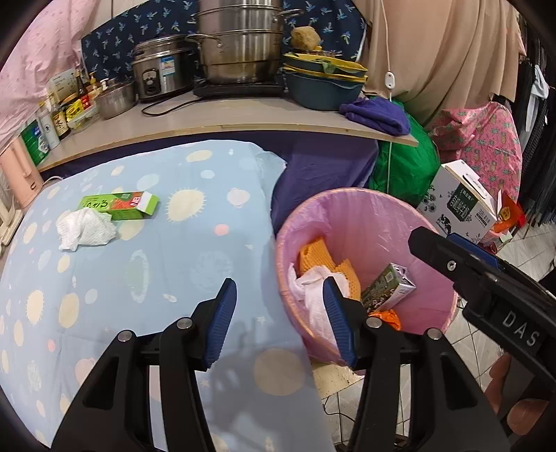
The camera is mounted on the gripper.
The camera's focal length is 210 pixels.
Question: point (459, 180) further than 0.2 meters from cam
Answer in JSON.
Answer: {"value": true}

